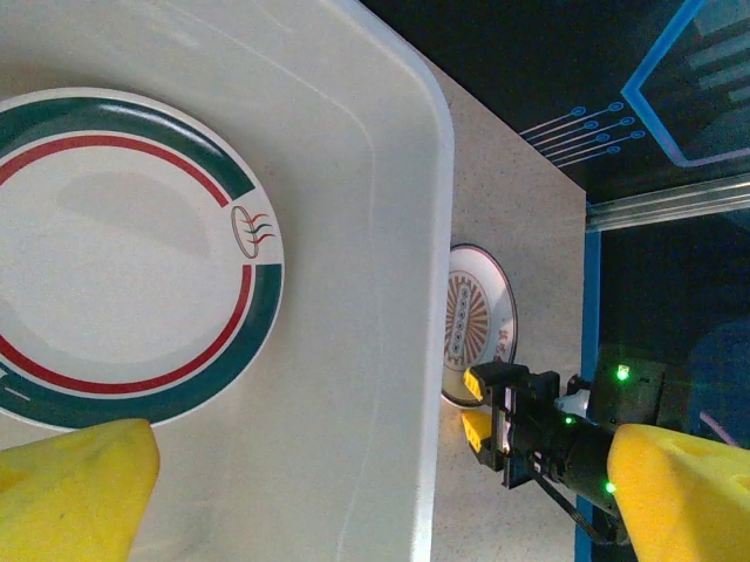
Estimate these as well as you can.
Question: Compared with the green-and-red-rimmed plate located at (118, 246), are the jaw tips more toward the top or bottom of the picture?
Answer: Bottom.

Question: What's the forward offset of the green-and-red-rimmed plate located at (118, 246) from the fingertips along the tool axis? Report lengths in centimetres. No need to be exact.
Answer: 17 cm.

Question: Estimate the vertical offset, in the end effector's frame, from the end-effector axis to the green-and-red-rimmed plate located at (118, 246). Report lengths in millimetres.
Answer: Down 27 mm.

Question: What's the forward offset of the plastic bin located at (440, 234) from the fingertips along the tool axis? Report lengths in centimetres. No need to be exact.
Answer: 15 cm.

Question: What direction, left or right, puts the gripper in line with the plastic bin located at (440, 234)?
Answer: Right.

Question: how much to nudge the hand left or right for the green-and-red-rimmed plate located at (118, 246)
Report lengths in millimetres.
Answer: Left 149 mm.

